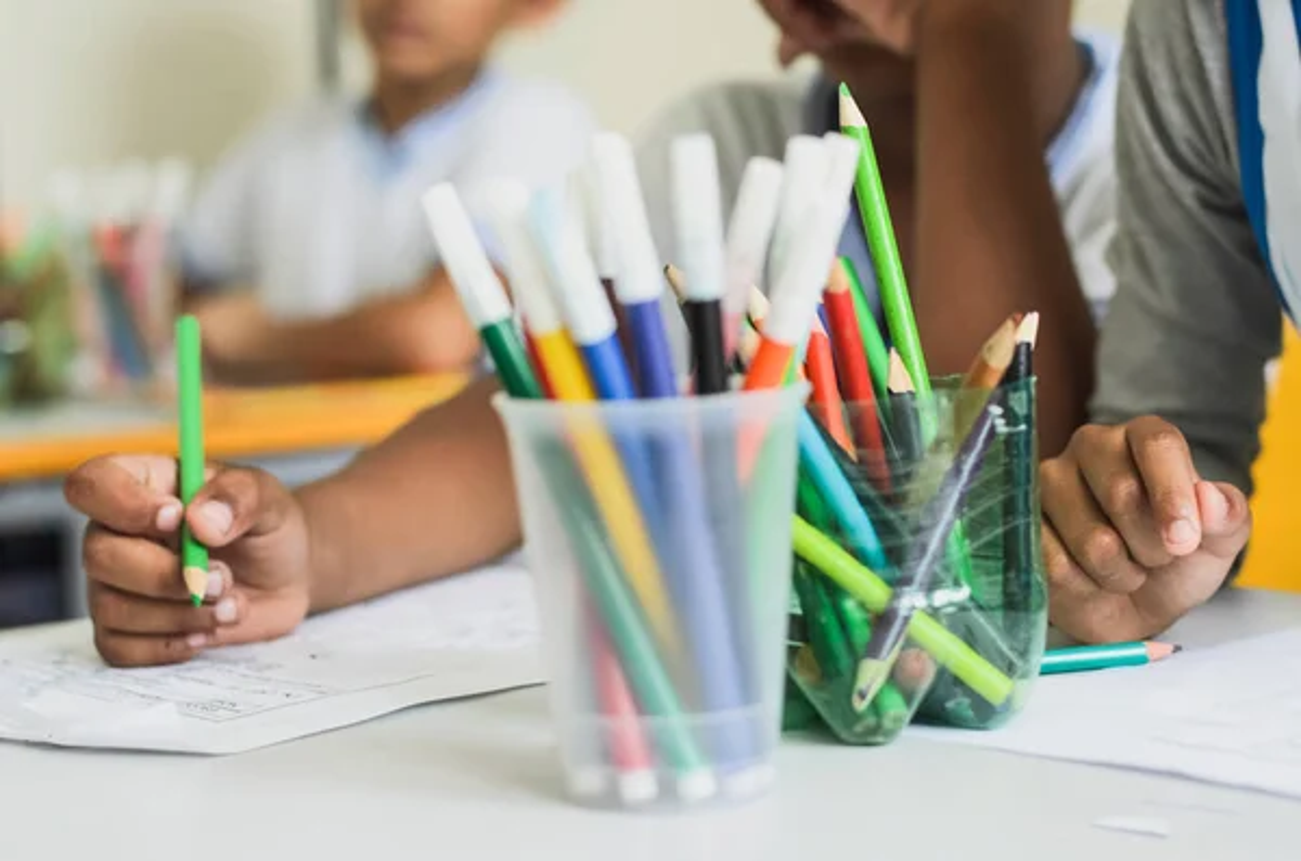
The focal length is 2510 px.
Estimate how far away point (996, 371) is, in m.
0.608
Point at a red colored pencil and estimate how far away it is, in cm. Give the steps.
Position in the image: (855, 376)
Endpoints: (833, 267), (881, 491)
Size in pixels = sqrt((881 - 833)**2 + (491 - 267)**2) = 229 px
Actual size ~ 5.7 cm
Distance = focal length * actual size / size in pixels = 2510 * 5.7 / 229 = 62.5 cm
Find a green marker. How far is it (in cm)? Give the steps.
Position in the image: (580, 497)
Endpoints: (436, 189), (701, 797)
Size in pixels = sqrt((701 - 436)**2 + (797 - 189)**2) = 663 px
Actual size ~ 14.5 cm
Distance = focal length * actual size / size in pixels = 2510 * 14.5 / 663 = 54.9 cm
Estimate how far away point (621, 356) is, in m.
0.552
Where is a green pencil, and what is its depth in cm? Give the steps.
Position in the image: (883, 241)
Endpoints: (844, 85), (922, 393)
Size in pixels = sqrt((922 - 844)**2 + (393 - 85)**2) = 318 px
Actual size ~ 7.9 cm
Distance = focal length * actual size / size in pixels = 2510 * 7.9 / 318 = 62.4 cm
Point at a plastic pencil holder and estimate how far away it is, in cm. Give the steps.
Position in the image: (662, 586)
Endpoints: (649, 400), (675, 807)
Size in pixels = sqrt((675 - 649)**2 + (807 - 400)**2) = 408 px
Actual size ~ 9.0 cm
Distance = focal length * actual size / size in pixels = 2510 * 9.0 / 408 = 55.4 cm
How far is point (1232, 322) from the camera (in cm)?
91.5
